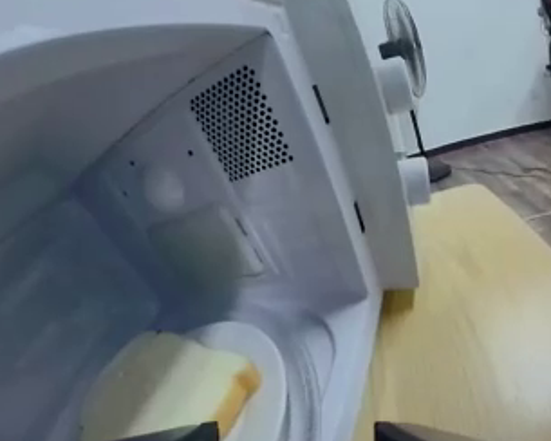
Point to the food.
Answer:
(163, 380)
Tell me whether the spot at pixel (82, 248) is closer to the camera than the spot at pixel (221, 140). Answer yes or no.
Answer:
no
From this vantage point, how far off is the white plate at (261, 434)? In cm, please.
Answer:
11.2 cm
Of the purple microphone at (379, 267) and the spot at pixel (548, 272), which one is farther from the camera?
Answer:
I don't see a purple microphone.
How distant is the spot at pixel (82, 326) from the spot at pixel (429, 105)? In cm, please.
Answer:
293.6 cm
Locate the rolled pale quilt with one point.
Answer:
I'd need a view that shows the rolled pale quilt, and this one doesn't.
